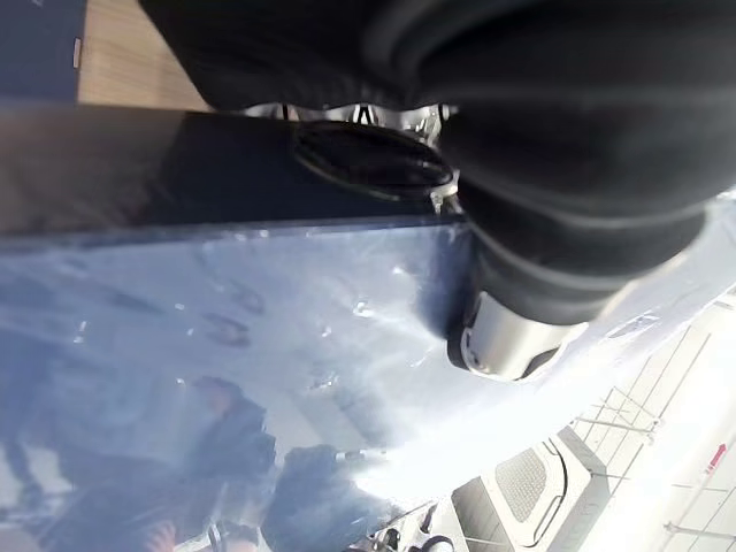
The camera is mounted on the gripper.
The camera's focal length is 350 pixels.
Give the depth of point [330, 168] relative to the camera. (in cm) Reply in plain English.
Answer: Relative to the camera, point [330, 168] sits at a depth of 7.3 cm.
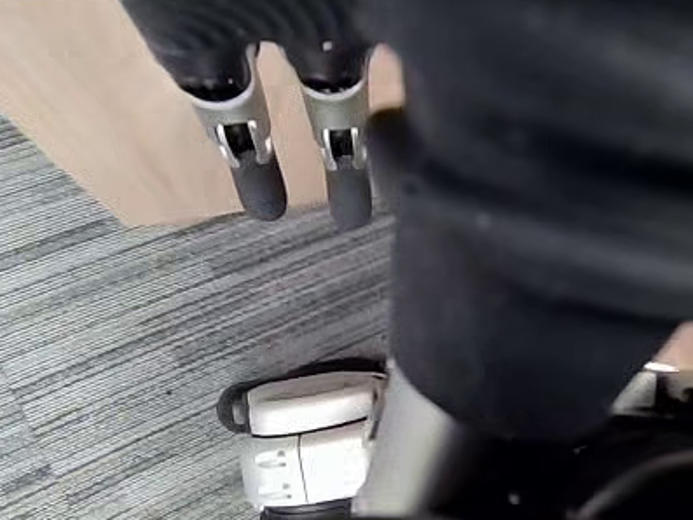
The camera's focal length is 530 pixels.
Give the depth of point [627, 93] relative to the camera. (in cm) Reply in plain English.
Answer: Relative to the camera, point [627, 93] sits at a depth of 4.1 cm.
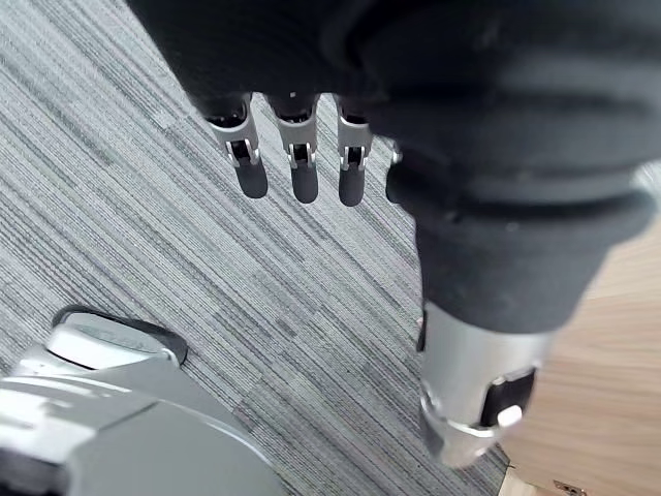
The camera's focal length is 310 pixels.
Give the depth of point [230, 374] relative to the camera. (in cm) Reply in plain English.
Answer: Relative to the camera, point [230, 374] sits at a depth of 55.7 cm.
